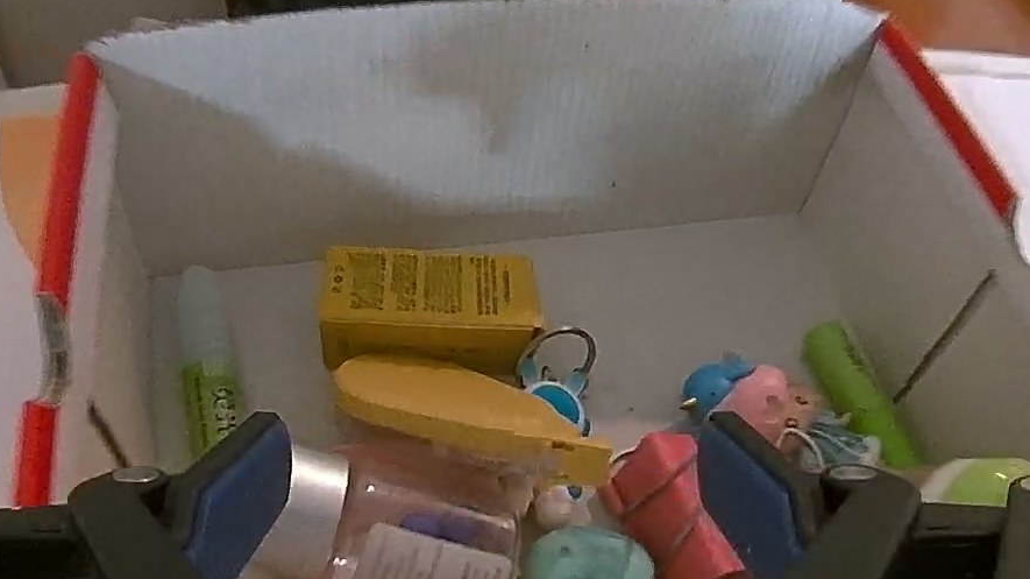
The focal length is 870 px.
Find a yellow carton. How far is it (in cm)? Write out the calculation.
Pixel: (430, 303)
Endpoints: (318, 305), (542, 319)
Span in pixels = √((542 − 318)² + (319 − 305)²) = 224 px
Actual span ≈ 7.2 cm
Distance from the camera = focal length × actual span / span in pixels = 870 × 7.2 / 224 = 28.0 cm
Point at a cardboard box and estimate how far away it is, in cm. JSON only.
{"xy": [470, 141], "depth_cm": 29.8}
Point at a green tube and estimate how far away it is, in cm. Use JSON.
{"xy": [854, 394], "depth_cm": 28.9}
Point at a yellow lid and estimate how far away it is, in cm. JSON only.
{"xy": [428, 401], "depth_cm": 24.3}
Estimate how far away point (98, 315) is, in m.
0.20
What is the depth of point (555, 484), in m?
0.26
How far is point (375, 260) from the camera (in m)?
0.29
